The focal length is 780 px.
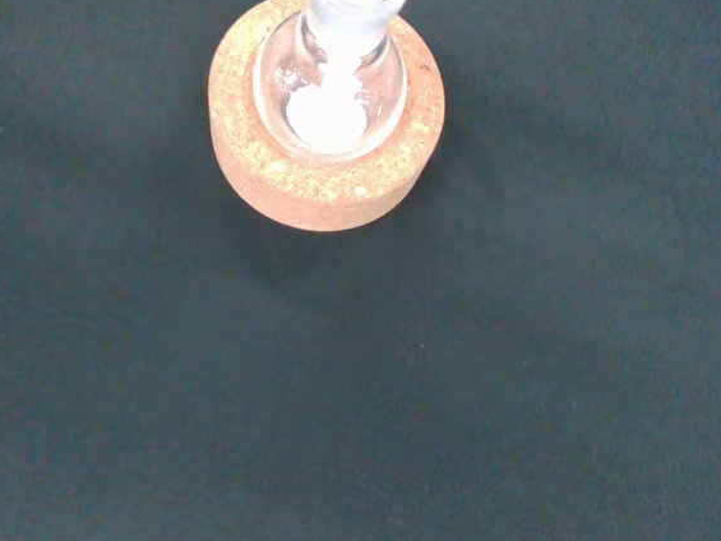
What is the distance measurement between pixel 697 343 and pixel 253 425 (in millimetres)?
157

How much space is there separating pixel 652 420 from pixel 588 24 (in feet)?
0.504

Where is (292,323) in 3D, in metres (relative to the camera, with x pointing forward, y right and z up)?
(0.260, -0.023, -0.018)

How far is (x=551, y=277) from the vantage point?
0.278 m

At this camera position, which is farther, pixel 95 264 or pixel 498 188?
pixel 498 188

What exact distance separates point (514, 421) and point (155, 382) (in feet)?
0.388

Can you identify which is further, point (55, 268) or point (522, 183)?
point (522, 183)

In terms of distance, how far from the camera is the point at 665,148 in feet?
0.983

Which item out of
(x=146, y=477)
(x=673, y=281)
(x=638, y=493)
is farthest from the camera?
(x=673, y=281)

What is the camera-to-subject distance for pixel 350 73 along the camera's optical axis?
8.91 inches

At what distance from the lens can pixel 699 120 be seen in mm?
305

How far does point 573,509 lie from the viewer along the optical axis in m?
0.256

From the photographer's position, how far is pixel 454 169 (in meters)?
0.284

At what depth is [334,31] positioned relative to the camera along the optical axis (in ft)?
0.674

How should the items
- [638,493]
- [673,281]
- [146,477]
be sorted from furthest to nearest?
1. [673,281]
2. [638,493]
3. [146,477]

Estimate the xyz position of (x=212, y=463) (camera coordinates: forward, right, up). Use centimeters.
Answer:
(24.4, -4.6, -6.0)

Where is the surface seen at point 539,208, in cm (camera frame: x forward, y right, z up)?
(28.5, 6.5, 2.3)

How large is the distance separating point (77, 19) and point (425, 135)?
0.437ft

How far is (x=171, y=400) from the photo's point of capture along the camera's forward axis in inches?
9.73

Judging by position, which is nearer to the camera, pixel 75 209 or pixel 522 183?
pixel 75 209

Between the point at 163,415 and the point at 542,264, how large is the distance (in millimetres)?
139

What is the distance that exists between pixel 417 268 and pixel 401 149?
4.4 centimetres

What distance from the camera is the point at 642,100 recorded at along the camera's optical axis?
0.304m
